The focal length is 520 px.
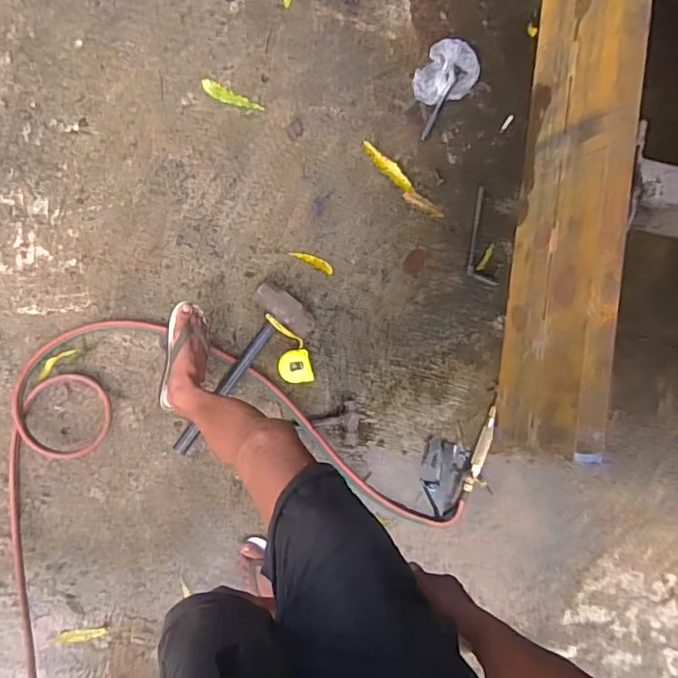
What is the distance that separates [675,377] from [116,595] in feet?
4.879

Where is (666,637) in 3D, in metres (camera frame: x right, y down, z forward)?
(0.814, 0.756, 1.414)

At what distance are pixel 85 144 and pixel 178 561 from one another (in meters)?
0.999

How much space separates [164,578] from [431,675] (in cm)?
80.8

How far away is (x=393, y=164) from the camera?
4.220 feet

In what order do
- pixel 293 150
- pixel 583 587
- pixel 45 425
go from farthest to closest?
pixel 583 587 > pixel 293 150 > pixel 45 425

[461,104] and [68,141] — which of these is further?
[461,104]

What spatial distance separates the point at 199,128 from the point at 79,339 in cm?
56.7

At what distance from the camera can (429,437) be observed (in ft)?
4.314

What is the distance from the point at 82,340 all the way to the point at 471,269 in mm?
954

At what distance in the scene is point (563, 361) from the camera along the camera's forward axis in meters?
0.629

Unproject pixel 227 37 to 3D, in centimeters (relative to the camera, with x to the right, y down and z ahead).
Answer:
(-27.1, -71.4, 119.9)

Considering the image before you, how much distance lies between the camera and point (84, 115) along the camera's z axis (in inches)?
45.49

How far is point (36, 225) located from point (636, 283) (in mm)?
1506

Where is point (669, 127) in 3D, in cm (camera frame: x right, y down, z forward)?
(90.4, -59.1, 154.6)

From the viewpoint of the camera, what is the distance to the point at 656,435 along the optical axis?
144.7cm

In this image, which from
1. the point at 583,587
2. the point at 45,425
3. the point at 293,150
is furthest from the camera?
the point at 583,587

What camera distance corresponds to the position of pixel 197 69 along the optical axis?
1.190m

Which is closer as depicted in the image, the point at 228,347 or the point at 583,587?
the point at 228,347

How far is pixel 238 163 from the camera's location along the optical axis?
1206 mm

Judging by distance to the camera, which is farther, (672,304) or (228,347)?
(672,304)

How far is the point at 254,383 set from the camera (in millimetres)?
1202

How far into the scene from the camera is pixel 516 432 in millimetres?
685
